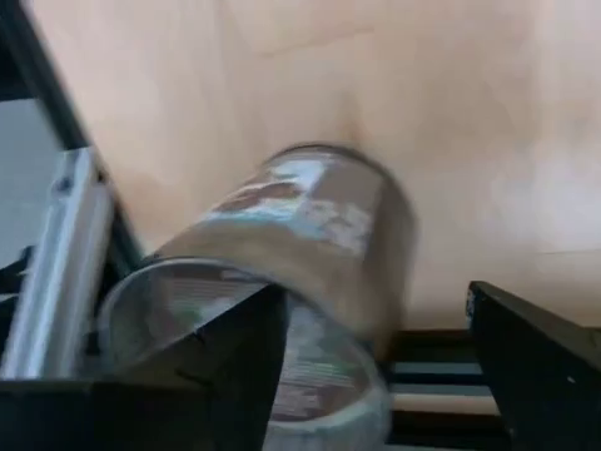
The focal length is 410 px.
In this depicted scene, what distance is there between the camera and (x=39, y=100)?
0.204 m

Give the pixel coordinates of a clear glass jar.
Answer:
(297, 271)

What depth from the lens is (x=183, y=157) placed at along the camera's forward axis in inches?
7.68

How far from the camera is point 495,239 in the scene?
0.158 meters

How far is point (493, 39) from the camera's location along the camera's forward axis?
5.01 inches

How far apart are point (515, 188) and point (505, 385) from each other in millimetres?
89

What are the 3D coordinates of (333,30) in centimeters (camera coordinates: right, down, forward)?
(1.2, -7.0, 14.5)

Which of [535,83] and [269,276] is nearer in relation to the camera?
[269,276]

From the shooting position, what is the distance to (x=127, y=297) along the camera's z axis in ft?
0.350

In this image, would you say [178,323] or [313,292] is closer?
[313,292]

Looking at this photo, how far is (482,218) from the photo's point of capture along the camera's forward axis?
0.512 ft

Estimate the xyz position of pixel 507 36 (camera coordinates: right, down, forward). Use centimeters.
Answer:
(6.8, -6.2, 12.6)

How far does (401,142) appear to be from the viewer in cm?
15.4

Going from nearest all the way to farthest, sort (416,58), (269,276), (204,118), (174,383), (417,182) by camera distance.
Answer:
(174,383) < (269,276) < (416,58) < (417,182) < (204,118)

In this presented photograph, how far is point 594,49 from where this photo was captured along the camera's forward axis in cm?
11.8

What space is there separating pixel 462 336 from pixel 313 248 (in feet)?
0.381

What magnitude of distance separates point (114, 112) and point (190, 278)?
0.413 feet
